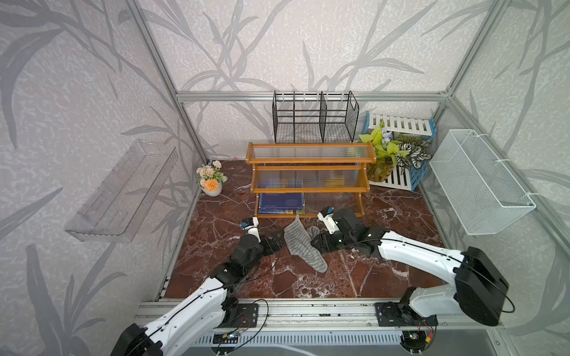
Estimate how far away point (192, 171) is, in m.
1.138
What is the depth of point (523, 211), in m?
0.617
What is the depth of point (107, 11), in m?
0.645
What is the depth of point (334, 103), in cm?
102.0
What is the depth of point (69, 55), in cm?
54.2
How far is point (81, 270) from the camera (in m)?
0.578
